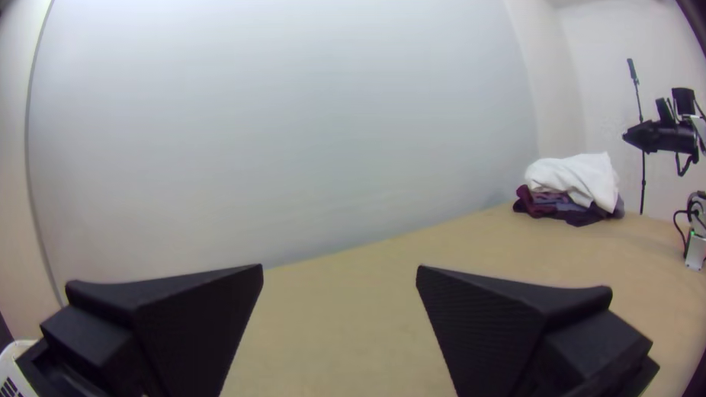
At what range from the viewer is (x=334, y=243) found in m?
0.627

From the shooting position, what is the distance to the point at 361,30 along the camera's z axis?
2.003 feet

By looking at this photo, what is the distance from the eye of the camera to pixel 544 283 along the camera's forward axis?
315 mm

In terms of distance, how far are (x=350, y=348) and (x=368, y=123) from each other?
51.6 centimetres

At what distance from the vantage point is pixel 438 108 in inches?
28.60

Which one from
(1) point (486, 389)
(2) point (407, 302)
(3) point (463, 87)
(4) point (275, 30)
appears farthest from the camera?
(3) point (463, 87)

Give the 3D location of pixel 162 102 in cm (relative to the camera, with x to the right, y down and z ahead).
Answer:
(-41.6, -21.8, 44.1)

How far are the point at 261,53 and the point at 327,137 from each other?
0.851 feet

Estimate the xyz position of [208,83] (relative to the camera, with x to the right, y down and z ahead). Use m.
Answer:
(-0.316, -0.259, 0.480)

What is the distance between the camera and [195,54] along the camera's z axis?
457 millimetres

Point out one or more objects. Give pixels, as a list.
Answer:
- white cloth [576,177]

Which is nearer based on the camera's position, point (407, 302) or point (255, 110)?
point (407, 302)

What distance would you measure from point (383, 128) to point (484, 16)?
78.0 cm

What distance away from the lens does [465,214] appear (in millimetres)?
803

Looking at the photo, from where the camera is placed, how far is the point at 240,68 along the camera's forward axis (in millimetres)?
505

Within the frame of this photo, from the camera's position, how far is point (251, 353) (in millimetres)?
268

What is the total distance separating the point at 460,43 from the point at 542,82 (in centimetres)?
61.0

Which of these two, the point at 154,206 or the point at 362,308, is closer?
the point at 362,308
